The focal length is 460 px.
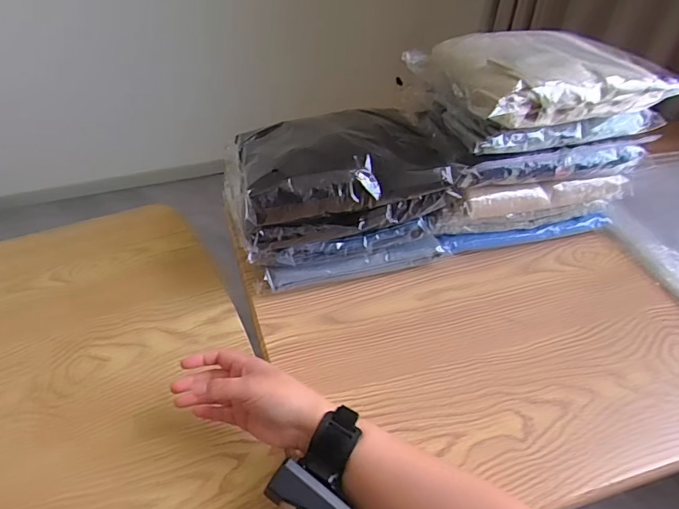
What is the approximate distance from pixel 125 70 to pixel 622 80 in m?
1.970

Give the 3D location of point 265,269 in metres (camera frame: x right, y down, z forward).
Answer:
(-0.097, 0.019, 0.598)

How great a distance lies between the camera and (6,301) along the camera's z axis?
1.971 ft

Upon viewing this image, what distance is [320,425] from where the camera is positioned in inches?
15.80

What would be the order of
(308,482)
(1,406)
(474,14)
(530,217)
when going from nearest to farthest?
(308,482) → (1,406) → (530,217) → (474,14)

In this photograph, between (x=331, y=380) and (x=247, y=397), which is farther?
(x=331, y=380)

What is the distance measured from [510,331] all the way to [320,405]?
295mm

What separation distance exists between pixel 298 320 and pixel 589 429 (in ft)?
1.106

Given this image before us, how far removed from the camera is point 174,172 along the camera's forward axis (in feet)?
7.043

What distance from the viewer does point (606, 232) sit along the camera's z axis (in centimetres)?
76.7

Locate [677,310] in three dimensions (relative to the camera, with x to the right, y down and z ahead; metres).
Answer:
(0.442, 0.074, 0.650)

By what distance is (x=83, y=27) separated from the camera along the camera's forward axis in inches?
70.34

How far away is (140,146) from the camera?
2082mm

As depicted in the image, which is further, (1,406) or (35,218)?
(35,218)

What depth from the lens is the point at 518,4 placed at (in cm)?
150.0

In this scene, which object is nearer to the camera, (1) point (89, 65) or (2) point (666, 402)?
(2) point (666, 402)

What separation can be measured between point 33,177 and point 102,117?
39.5 centimetres

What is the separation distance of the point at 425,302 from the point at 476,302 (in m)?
0.069

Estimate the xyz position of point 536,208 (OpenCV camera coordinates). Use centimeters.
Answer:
(26.9, -6.3, 66.3)

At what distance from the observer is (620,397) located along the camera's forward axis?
1.748 ft

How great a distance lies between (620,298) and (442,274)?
0.735ft

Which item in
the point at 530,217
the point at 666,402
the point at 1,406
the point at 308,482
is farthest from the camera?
the point at 530,217

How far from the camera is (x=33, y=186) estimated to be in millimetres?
1907
